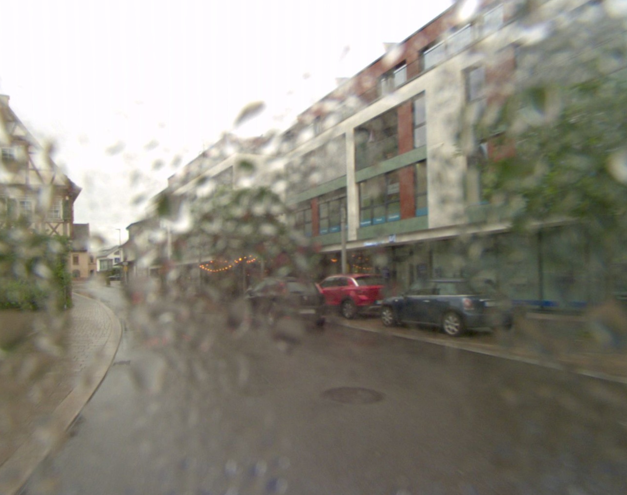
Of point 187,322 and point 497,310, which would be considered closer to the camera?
point 497,310

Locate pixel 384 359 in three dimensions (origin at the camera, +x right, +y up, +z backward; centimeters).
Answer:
(132, -220, -888)

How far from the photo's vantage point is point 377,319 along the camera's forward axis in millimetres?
16230

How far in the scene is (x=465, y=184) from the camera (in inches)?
709

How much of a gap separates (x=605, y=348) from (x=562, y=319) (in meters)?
5.21

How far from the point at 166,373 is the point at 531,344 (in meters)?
8.27

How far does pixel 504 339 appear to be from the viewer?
11.5 meters

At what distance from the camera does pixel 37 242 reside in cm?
2257

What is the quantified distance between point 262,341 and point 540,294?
1170cm

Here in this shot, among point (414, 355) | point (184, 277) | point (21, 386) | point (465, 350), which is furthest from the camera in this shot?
point (184, 277)

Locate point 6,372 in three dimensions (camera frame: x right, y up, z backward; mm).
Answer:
(-5450, -2195, -7037)

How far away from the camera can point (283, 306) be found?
1190cm

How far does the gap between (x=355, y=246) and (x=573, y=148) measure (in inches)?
563

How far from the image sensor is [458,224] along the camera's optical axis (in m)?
18.2

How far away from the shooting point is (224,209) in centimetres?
2640

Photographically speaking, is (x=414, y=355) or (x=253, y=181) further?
(x=253, y=181)

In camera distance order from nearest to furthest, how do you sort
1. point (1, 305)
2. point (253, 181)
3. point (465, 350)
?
1. point (465, 350)
2. point (1, 305)
3. point (253, 181)

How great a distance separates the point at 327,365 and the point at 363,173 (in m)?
16.6

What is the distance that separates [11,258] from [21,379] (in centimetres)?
1621

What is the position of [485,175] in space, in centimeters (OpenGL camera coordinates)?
(432, 181, -1254)

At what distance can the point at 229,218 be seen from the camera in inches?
892

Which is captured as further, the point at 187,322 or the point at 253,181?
the point at 253,181

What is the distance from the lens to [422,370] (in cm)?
798
